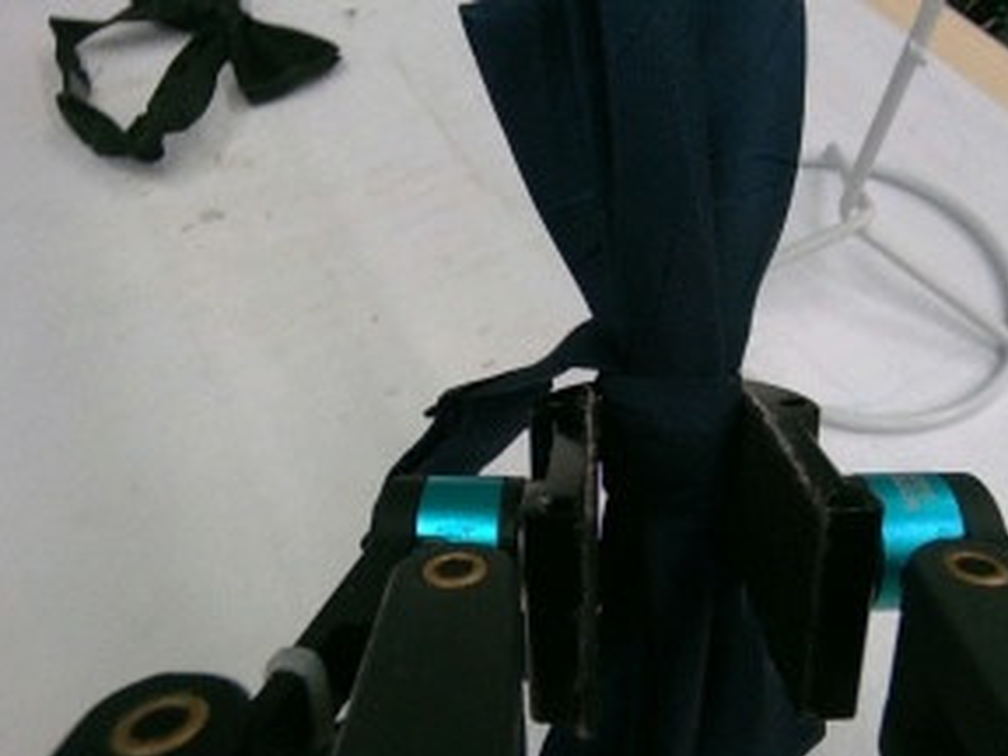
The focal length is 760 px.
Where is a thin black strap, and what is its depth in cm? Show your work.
Position in the image: (281, 57)
Endpoints: (63, 87), (335, 64)
Size in the image = √((335 − 63)² + (87 − 64)²) = 273 px
True size ≈ 11.3 cm
Distance = focal length × true size / size in the image = 760 × 11.3 / 273 = 31.5 cm
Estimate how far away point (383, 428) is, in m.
0.242
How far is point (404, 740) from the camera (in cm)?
5.1
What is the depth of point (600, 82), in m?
0.095
